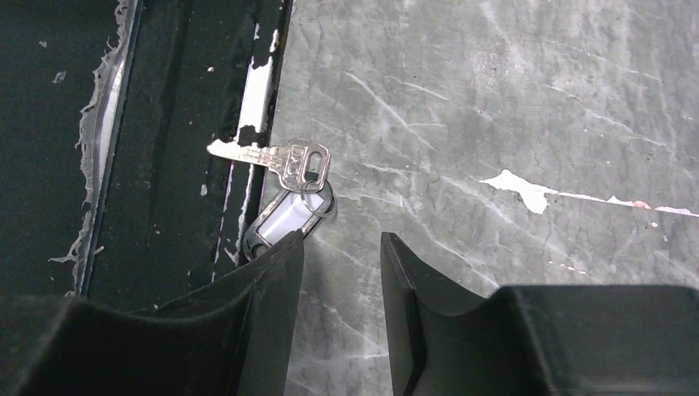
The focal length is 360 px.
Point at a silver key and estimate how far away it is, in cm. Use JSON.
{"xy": [287, 160], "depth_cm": 16.1}
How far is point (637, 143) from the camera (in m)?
0.179
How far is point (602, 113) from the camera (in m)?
0.178
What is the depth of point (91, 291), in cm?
14.9
